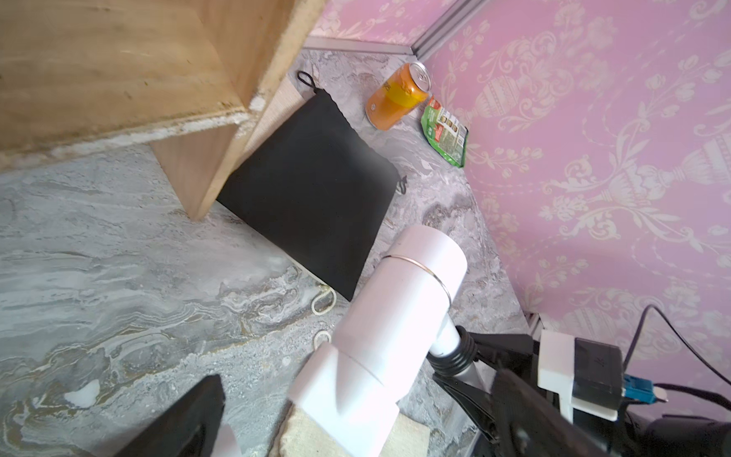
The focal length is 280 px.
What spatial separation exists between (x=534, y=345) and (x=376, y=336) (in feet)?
0.58

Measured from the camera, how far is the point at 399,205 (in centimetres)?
52.5

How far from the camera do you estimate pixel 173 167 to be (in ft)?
0.90

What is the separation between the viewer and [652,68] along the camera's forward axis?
495 millimetres

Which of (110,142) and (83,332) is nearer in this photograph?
(110,142)

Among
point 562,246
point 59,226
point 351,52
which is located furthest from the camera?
point 562,246

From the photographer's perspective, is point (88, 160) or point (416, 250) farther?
point (88, 160)

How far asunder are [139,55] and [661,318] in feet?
2.93

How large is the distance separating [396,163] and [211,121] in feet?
1.44

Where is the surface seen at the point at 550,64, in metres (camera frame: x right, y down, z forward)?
(0.380, -0.317, 0.583)

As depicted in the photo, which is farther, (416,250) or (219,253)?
(219,253)

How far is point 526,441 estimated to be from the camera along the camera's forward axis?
0.266 feet

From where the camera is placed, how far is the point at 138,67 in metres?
0.12

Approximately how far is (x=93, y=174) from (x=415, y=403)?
49.3 centimetres

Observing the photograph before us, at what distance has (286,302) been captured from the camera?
354mm

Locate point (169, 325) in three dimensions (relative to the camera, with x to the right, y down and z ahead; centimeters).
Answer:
(-19.6, 9.0, 27.5)

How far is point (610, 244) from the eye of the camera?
2.015 ft

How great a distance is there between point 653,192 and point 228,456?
30.42 inches

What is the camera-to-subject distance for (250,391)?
30.6 cm

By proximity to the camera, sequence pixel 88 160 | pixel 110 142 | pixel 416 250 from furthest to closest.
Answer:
pixel 88 160 → pixel 416 250 → pixel 110 142

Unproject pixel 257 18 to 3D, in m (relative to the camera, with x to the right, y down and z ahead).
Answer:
(-0.044, -0.081, 0.114)

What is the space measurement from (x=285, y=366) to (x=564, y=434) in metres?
0.32

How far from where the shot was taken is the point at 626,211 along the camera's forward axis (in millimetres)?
579
